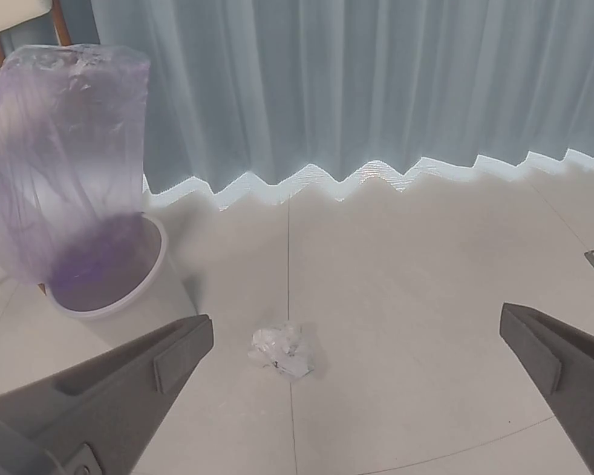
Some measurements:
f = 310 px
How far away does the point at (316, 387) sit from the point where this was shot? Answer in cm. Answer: 56.6 cm
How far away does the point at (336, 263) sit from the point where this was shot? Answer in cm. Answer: 74.6 cm
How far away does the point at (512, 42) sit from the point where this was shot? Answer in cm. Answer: 57.6 cm
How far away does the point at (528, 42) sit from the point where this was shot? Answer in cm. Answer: 56.3 cm
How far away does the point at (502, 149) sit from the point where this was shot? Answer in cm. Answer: 82.1 cm
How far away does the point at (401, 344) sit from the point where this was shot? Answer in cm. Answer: 58.8 cm
